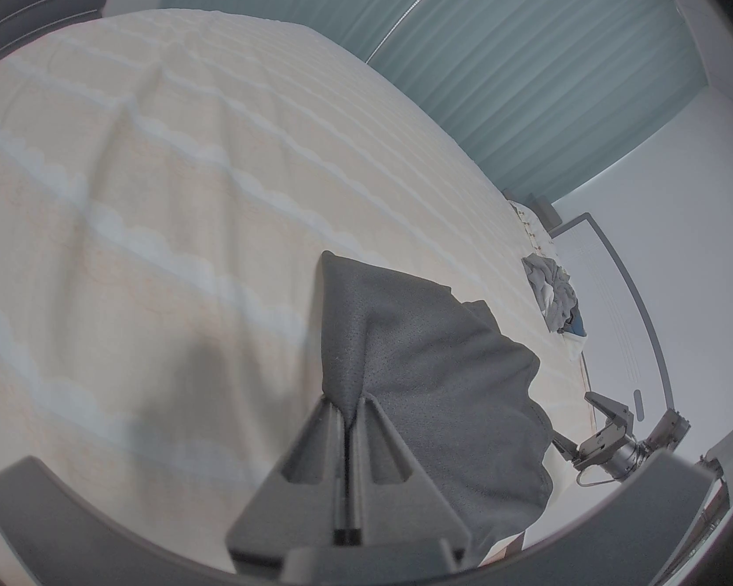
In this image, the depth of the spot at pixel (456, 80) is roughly 38.4 inches.
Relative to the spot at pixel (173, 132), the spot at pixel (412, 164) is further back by 9.6 inches.
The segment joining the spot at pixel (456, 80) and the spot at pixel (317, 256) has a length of 62.4 inches.
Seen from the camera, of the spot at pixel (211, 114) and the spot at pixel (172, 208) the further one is the spot at pixel (211, 114).
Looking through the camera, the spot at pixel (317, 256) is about 5.6 inches away.
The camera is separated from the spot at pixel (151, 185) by 3.2 inches.
